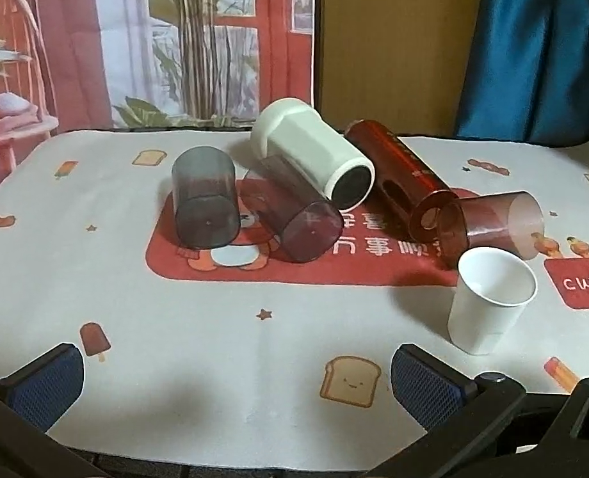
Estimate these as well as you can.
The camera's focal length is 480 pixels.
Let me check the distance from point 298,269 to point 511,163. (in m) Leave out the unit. 0.387
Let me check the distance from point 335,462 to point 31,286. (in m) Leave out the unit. 0.306
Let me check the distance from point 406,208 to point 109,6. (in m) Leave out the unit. 0.602
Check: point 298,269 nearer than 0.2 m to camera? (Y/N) N
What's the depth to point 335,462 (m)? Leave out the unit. 0.281
